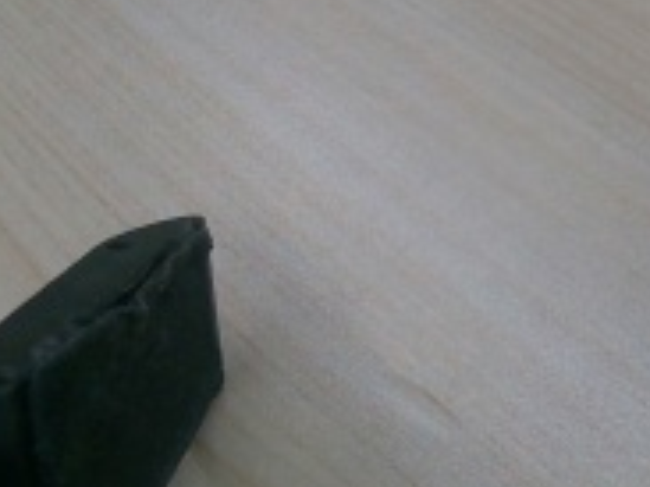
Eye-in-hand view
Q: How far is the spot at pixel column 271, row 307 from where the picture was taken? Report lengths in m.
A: Around 0.116 m.
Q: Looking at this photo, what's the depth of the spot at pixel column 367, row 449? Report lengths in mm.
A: Around 105 mm.
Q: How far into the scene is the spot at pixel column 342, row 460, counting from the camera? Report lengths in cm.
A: Around 10.5 cm.
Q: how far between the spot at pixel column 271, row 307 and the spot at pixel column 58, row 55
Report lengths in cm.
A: Around 6.2 cm.
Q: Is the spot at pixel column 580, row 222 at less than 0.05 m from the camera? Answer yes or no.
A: No.
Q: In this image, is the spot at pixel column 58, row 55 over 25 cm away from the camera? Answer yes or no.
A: No.
